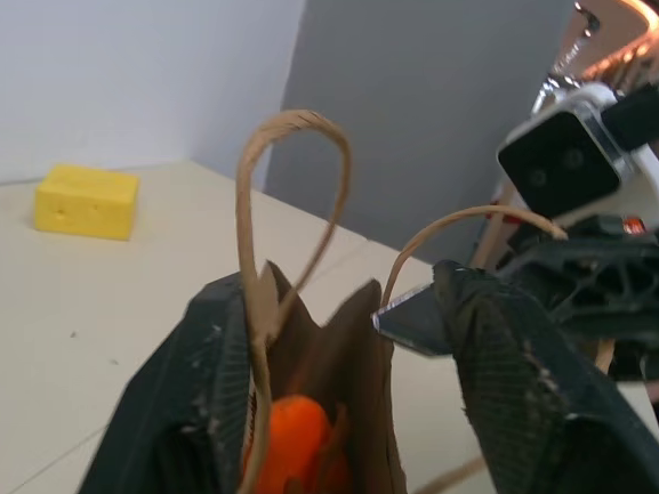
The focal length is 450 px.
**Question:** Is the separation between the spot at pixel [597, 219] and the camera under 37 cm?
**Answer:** Yes

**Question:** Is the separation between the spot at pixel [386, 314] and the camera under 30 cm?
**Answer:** Yes

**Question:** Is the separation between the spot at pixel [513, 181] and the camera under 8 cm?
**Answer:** No

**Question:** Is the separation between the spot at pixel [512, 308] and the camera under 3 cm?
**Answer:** No

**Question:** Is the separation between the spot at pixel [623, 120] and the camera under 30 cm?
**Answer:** Yes

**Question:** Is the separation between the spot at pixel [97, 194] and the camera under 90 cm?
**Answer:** Yes

